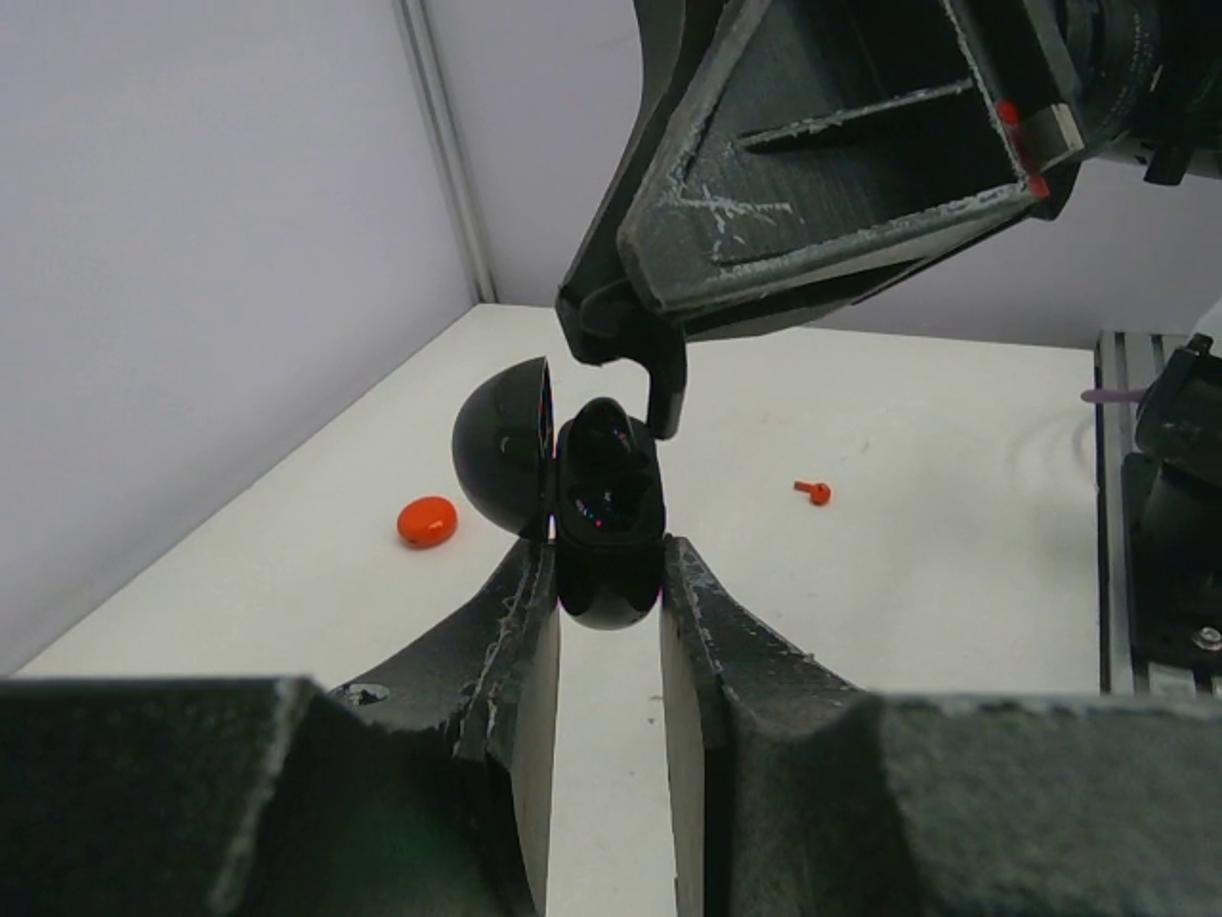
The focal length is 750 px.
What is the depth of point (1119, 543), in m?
0.499
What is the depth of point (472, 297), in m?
1.009
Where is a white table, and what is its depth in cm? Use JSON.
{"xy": [917, 574], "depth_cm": 50.5}
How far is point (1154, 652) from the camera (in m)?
0.427
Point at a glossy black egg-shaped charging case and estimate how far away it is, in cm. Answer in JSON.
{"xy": [611, 488], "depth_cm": 13.4}
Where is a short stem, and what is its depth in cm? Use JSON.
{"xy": [812, 491], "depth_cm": 58.1}
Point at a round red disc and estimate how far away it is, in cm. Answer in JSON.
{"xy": [424, 520], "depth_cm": 60.5}
